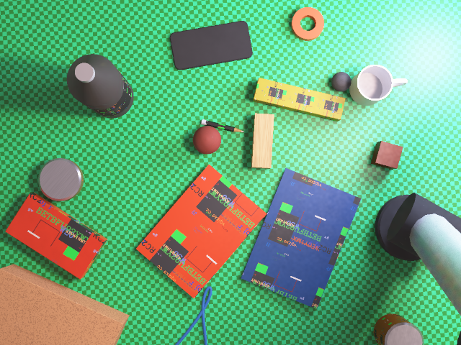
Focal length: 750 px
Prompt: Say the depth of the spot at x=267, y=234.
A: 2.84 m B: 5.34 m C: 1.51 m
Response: C: 1.51 m

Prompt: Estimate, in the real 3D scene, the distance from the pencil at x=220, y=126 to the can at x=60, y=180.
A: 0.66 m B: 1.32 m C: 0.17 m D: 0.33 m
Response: D: 0.33 m

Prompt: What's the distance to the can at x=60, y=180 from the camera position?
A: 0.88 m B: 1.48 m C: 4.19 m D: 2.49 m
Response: B: 1.48 m

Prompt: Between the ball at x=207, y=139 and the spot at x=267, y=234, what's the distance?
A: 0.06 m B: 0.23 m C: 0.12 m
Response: B: 0.23 m

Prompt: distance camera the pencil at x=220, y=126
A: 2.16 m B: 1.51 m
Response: B: 1.51 m

